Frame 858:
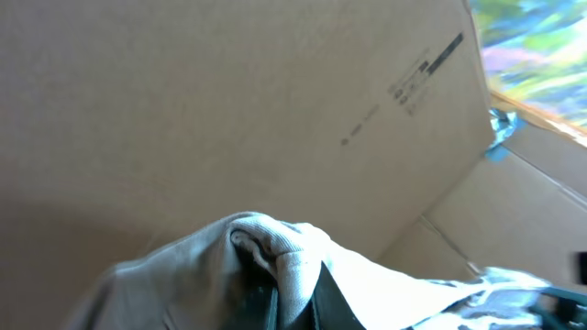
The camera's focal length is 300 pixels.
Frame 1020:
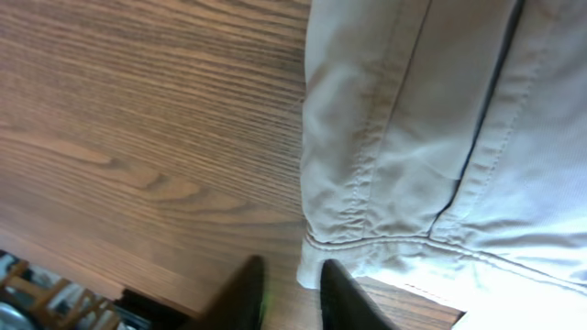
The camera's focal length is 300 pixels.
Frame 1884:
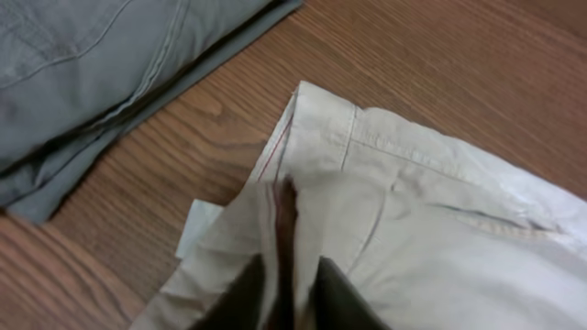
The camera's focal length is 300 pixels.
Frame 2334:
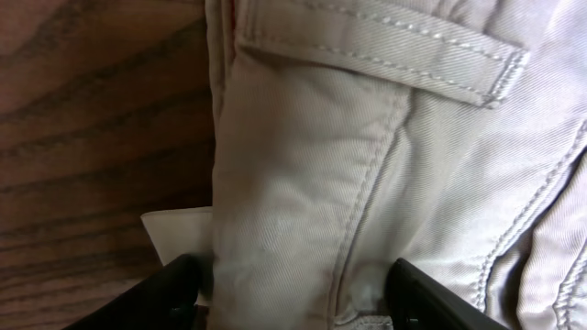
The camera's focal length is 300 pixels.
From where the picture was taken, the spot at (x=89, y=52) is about 7.6 cm away.
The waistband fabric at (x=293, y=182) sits 7.4 cm from the camera.
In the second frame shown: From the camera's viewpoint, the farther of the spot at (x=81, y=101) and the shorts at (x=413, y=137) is the spot at (x=81, y=101).
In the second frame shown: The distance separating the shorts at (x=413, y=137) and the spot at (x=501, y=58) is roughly 3.3 cm.
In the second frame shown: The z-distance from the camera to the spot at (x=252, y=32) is 11.6 cm.
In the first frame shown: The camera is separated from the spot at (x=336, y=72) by 34.6 cm.
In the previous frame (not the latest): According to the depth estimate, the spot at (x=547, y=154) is 23.1 cm from the camera.
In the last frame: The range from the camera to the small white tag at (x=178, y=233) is 9.0 cm.
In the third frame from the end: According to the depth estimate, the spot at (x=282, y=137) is 14.0 cm from the camera.
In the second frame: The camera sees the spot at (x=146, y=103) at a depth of 15.9 cm.
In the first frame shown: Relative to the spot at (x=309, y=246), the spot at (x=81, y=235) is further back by 23.0 cm.
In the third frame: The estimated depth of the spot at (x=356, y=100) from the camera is 22.1 cm.
